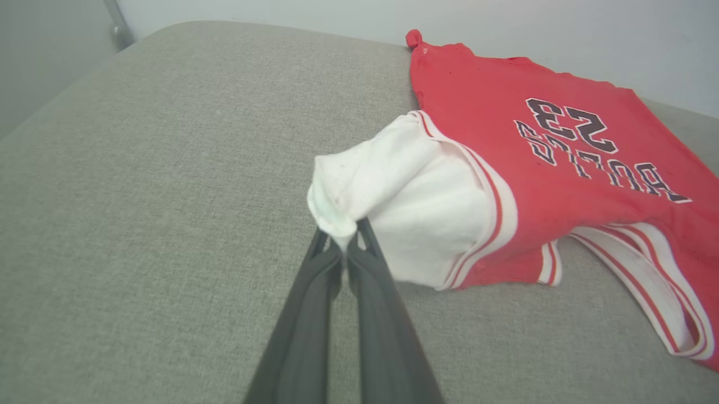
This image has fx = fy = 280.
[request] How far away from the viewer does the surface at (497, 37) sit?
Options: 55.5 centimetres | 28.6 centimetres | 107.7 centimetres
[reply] 55.5 centimetres
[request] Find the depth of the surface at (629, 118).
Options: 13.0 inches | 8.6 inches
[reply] 13.0 inches
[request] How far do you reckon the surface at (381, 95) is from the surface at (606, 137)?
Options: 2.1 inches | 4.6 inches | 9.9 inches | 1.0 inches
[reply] 9.9 inches
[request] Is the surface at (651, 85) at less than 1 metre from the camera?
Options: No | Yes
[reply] Yes
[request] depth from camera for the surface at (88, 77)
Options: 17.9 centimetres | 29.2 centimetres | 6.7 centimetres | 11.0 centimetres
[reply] 29.2 centimetres
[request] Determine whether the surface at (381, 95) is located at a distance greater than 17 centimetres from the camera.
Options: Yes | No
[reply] Yes
